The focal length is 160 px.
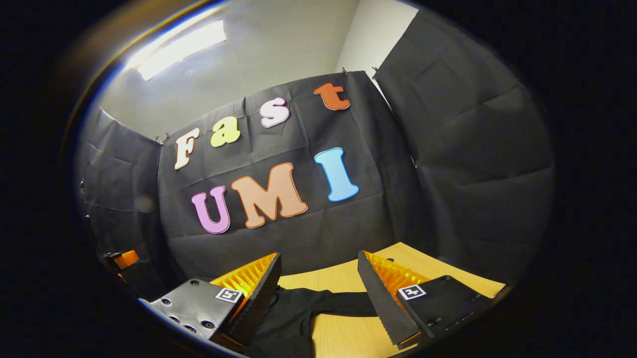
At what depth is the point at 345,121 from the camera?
906 mm

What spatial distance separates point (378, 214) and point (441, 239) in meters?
0.52

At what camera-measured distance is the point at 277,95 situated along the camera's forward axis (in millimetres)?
880

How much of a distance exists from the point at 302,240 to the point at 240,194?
0.42 metres

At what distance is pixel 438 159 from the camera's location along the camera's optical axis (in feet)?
2.42

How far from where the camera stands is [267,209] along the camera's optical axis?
801 mm

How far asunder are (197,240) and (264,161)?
2.240 feet

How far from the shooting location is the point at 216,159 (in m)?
0.80

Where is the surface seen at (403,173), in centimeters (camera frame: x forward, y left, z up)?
(87.6, -53.4, 14.2)

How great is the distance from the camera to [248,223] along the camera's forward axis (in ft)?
2.59

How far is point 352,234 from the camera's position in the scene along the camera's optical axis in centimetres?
79.2

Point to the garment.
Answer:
(286, 323)

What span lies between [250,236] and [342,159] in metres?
0.68

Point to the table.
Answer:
[343, 335]

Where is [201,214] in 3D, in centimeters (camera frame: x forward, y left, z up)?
(76.9, 64.6, -12.6)

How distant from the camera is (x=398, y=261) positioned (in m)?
0.56
